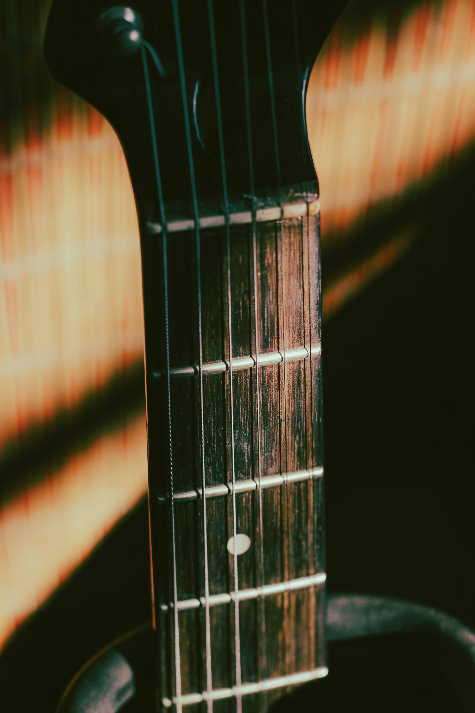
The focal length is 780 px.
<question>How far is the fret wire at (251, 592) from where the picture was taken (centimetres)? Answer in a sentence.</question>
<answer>The fret wire at (251, 592) has a depth from the camera of 21.0 centimetres.</answer>
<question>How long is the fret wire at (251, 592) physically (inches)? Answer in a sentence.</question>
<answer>The real-world length of the fret wire at (251, 592) comes to approximately 1.8 inches.</answer>
